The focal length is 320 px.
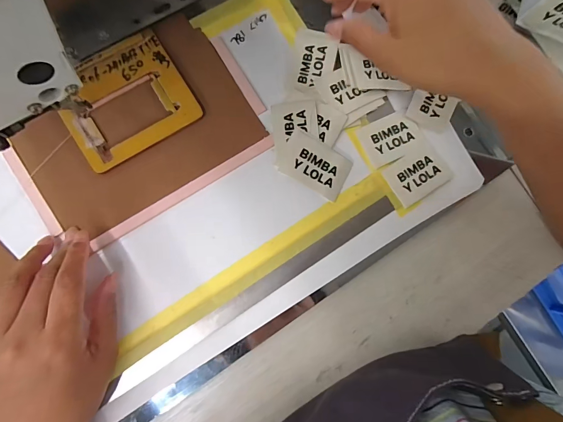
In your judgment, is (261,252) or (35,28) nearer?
(35,28)

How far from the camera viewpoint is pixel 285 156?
0.956 ft

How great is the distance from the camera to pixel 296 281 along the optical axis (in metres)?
0.289

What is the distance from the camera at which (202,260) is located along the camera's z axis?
280 mm

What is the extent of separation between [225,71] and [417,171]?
0.664ft

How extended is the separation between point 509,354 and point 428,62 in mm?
636

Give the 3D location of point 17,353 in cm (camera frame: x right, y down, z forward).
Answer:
(-16.0, 8.6, 19.6)

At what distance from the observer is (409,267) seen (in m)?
0.311

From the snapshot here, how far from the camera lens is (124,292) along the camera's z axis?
0.268 m

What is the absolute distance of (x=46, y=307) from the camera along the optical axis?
21.6 centimetres

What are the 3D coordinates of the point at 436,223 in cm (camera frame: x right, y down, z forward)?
(15.0, 1.2, 31.3)

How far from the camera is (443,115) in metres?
0.310

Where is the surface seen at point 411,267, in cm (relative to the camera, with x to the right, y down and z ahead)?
(12.5, 5.4, 31.2)

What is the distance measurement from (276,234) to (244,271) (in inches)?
1.69

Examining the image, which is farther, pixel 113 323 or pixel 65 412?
pixel 113 323

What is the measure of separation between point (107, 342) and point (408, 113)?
0.325 m

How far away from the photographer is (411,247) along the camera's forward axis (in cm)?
31.0

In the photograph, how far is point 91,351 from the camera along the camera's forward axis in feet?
0.773

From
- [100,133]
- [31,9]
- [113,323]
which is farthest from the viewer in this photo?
[100,133]

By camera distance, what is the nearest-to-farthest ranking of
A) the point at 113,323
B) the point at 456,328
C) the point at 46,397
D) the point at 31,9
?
the point at 31,9 → the point at 46,397 → the point at 113,323 → the point at 456,328

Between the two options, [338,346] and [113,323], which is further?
[338,346]

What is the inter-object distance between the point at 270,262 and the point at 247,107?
143mm

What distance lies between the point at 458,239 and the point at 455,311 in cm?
7.0
